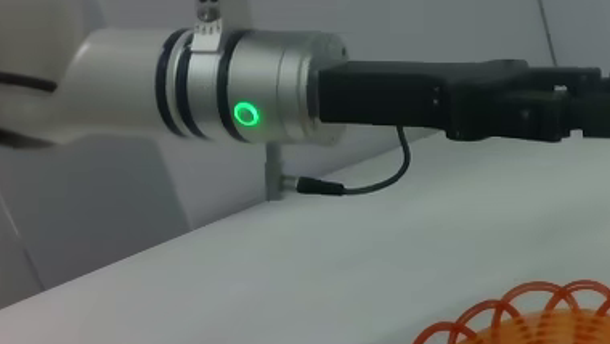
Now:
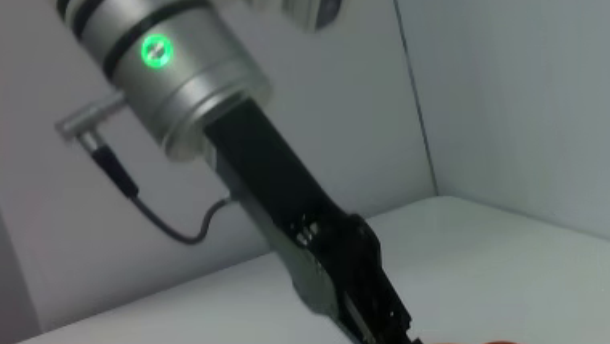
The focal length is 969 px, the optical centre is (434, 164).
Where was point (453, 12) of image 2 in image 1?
out of view
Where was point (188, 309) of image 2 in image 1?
[326, 203]
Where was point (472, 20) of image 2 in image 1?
out of view
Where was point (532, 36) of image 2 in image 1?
out of view
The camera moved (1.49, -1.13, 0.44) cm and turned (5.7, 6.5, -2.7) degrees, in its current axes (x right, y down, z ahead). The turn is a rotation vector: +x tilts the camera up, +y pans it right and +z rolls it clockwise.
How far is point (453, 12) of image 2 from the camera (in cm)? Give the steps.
In image 1: out of view, so can't triangulate
Depth by eye ≈ 90.7 cm
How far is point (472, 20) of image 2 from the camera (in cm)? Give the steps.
In image 1: out of view, so can't triangulate
Depth by eye ≈ 88.1 cm
